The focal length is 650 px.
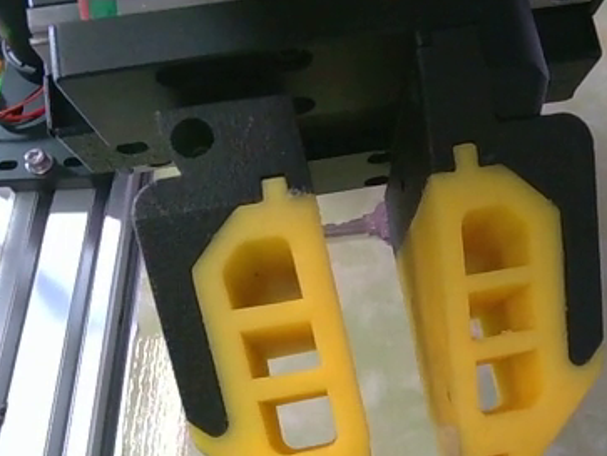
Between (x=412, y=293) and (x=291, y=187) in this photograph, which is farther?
(x=412, y=293)

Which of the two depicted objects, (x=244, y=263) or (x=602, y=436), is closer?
(x=244, y=263)

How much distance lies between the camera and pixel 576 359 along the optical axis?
10.0cm

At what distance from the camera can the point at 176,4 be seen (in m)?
0.10

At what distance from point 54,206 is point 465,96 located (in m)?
0.30

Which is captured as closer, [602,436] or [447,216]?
[447,216]

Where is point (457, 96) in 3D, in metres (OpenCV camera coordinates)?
(0.023, -0.020, 0.099)

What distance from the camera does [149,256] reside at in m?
0.10

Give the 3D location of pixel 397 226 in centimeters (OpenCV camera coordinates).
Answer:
(2.1, 0.0, 14.6)

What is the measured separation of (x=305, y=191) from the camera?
3.89 inches

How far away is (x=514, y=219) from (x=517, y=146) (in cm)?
1.1

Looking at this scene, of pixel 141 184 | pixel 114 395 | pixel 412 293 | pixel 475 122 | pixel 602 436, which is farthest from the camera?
pixel 141 184

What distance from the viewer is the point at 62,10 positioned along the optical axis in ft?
0.37

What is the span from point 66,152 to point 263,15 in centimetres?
28.5

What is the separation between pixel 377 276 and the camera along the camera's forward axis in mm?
314

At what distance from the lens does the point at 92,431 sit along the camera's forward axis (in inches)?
11.46

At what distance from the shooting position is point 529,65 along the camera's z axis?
0.324 feet

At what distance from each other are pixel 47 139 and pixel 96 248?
69mm

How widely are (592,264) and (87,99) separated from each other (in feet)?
0.27

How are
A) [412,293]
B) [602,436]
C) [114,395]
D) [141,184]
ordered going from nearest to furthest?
[412,293] → [602,436] → [114,395] → [141,184]

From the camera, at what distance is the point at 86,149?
132 mm

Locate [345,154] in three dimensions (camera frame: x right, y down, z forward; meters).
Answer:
(0.009, -0.015, 0.136)
